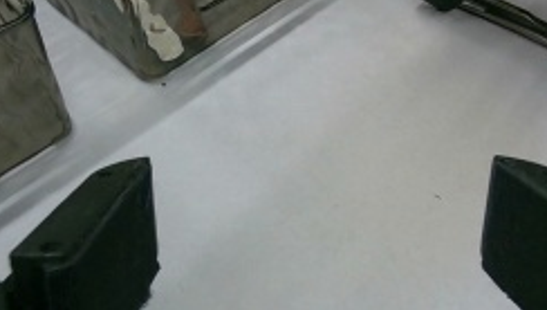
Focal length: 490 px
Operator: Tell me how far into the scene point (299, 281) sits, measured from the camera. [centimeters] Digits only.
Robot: 21.6
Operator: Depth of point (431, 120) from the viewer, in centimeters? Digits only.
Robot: 27.6
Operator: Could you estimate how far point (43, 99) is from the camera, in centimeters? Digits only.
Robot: 22.0
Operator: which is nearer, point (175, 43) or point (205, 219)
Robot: point (205, 219)
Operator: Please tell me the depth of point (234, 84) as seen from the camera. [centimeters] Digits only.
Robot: 27.8
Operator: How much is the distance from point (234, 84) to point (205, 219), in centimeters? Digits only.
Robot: 8.6
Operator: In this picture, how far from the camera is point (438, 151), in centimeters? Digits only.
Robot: 26.4
